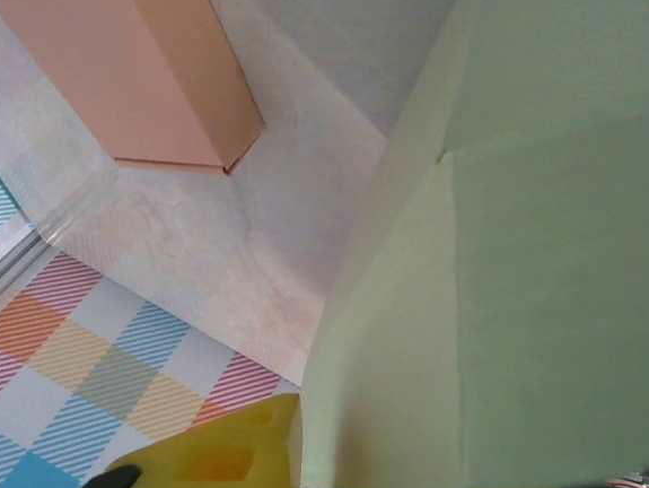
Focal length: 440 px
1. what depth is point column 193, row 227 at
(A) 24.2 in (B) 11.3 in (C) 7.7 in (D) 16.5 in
D
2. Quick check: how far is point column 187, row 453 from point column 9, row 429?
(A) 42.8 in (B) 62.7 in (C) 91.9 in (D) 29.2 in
D
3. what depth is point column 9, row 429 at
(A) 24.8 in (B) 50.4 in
A
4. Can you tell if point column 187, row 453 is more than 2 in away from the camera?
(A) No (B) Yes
B
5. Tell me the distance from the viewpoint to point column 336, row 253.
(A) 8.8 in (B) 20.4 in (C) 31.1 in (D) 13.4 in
D
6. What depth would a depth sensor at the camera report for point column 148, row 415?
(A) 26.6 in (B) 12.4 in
A
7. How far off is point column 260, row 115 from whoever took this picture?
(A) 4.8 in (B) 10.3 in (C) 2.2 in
B
